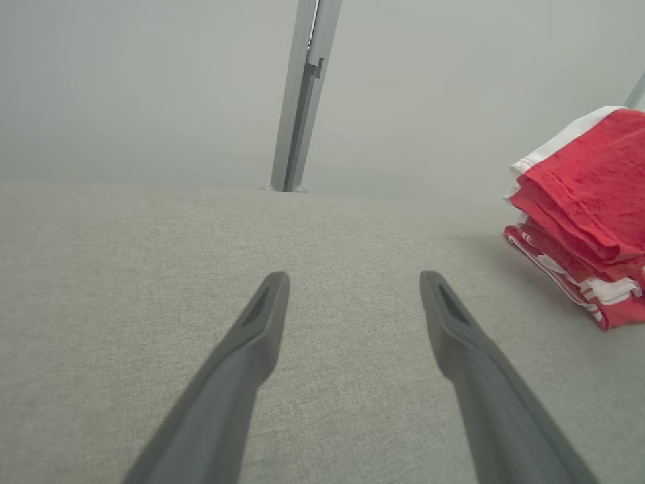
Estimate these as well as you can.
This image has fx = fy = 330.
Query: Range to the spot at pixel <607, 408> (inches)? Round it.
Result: 9in
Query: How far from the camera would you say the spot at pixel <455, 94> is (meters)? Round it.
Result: 0.71m
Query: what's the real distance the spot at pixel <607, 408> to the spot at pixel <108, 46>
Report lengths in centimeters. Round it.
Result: 71cm
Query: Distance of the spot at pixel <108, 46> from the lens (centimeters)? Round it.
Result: 48cm
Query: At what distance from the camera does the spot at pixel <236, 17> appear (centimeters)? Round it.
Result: 50cm
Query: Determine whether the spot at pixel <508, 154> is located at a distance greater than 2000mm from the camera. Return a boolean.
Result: False
